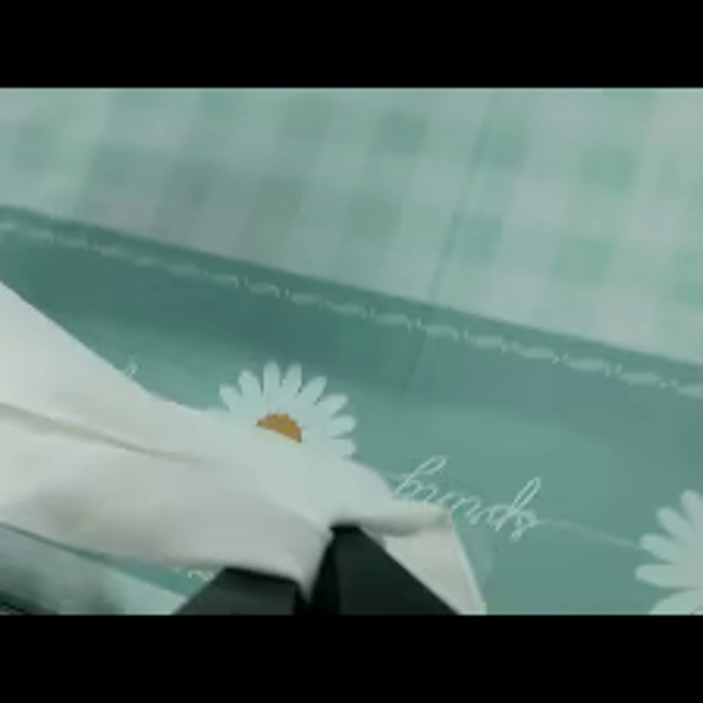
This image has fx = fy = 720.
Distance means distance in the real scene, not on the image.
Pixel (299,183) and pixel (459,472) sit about 263 millimeters from each other.
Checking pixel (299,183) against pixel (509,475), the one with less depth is pixel (509,475).
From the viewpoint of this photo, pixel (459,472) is 504 millimeters away.
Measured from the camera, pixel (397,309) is 540 millimeters away.
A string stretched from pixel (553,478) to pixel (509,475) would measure 29 millimeters.
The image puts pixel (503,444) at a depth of 500 millimeters.
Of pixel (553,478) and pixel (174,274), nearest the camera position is pixel (553,478).
